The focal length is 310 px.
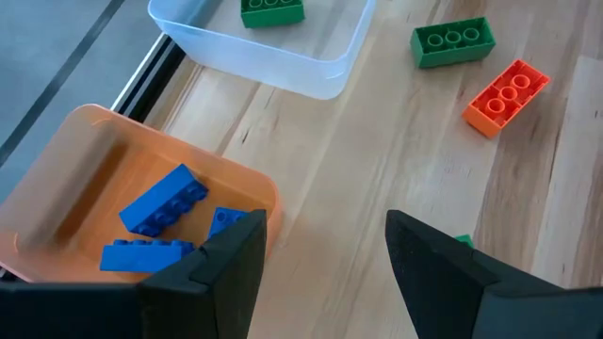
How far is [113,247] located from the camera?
0.754ft

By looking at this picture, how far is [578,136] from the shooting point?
250 millimetres

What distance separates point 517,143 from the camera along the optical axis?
25.4cm

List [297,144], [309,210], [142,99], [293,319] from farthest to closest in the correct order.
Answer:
[142,99], [297,144], [309,210], [293,319]

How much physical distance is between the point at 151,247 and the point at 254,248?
0.176 m

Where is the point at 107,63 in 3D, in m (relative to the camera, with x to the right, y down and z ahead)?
(-0.938, -0.522, 1.447)

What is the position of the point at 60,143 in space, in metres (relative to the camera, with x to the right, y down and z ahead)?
(-0.191, -0.023, 0.237)

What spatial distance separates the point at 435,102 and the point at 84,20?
1937 mm

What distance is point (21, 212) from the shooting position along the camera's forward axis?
0.231 m

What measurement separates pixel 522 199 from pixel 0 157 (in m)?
1.892

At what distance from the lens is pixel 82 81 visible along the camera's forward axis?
1432mm

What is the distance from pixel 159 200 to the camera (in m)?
0.238

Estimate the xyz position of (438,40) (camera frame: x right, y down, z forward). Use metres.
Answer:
(0.122, -0.120, 0.274)

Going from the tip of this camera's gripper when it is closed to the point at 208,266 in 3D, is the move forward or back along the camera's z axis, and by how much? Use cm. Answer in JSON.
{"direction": "back", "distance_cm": 4.5}

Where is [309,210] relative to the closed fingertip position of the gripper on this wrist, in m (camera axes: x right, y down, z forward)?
(-0.005, 0.013, 0.147)

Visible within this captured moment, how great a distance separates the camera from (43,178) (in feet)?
0.780

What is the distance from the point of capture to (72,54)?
4.910 ft

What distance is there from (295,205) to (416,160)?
4.34 inches

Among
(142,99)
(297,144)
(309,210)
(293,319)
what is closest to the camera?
(293,319)

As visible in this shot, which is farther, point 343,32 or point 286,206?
point 343,32

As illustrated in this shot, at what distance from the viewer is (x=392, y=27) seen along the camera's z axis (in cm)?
30.6

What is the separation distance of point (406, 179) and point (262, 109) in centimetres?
14.7

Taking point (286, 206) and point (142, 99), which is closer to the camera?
point (286, 206)

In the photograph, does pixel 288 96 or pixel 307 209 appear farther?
pixel 288 96

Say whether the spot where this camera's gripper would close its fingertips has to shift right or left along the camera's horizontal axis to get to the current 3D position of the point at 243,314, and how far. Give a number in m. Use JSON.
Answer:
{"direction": "left", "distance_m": 0.025}

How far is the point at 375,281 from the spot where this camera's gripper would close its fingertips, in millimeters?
147

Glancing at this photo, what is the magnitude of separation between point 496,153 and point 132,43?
1.681m
